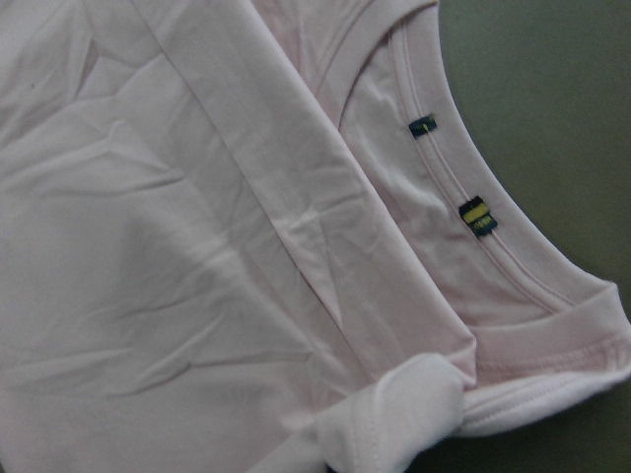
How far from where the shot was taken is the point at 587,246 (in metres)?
0.21

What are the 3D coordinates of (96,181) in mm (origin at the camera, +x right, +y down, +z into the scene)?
(-129, -31, 266)

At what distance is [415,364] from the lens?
0.20 metres

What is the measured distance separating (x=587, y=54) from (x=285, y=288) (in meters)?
0.18

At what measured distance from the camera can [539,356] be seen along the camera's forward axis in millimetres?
212

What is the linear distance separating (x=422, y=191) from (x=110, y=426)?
0.710 feet

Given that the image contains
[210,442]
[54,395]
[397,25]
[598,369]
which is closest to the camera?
[598,369]

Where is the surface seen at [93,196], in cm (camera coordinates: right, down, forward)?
(-13.1, -2.3, 26.7)

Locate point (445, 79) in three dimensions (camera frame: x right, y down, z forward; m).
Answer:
(0.062, -0.075, 0.220)

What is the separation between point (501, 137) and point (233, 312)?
16.1cm

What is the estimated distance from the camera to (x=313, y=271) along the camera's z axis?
0.23 meters

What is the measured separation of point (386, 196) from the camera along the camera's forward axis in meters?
0.23

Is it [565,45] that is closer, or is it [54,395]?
[565,45]

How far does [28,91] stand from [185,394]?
205 mm

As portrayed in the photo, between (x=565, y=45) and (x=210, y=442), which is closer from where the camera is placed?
(x=565, y=45)

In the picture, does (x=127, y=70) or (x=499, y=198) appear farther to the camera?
(x=127, y=70)

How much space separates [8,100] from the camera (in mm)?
280

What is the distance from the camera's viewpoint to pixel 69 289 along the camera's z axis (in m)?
0.27

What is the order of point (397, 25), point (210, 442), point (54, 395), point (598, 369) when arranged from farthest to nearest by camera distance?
point (54, 395)
point (210, 442)
point (397, 25)
point (598, 369)

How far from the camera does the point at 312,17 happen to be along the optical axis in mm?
235

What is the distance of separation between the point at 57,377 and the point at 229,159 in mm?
165

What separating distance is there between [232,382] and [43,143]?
183 mm

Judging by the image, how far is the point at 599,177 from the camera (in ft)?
0.67
